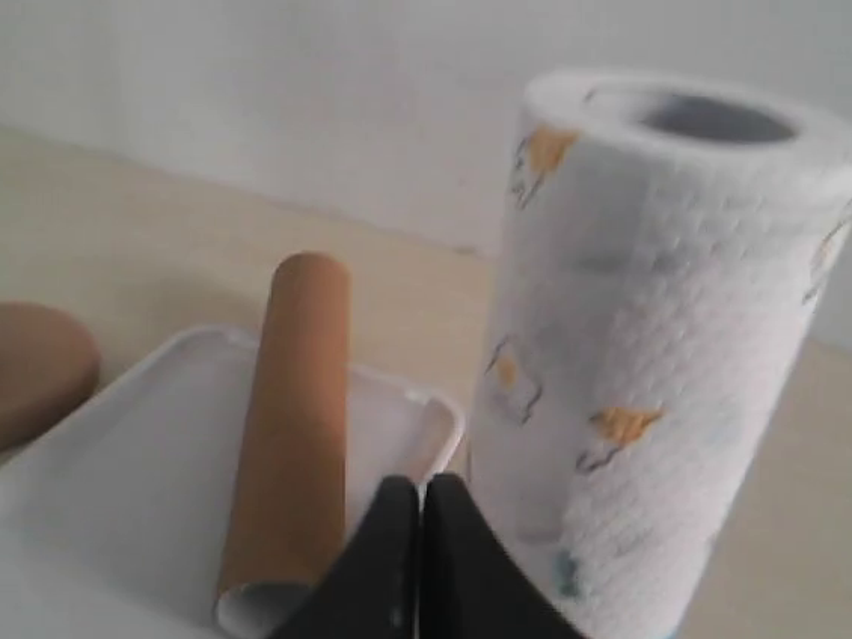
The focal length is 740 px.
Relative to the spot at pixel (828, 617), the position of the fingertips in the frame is higher.
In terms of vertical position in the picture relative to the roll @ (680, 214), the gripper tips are further down.
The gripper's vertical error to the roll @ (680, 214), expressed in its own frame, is 4.1 cm up.
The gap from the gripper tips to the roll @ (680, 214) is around 8.2 cm.
